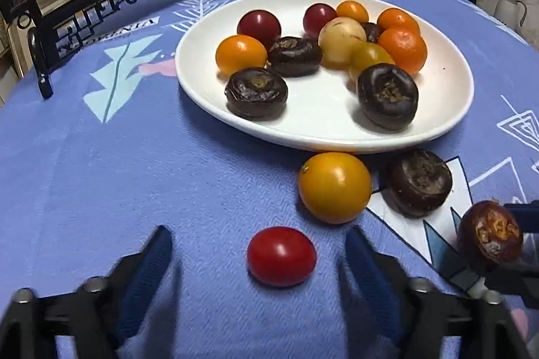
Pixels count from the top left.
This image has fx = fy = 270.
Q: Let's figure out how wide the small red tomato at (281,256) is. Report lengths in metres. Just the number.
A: 0.032
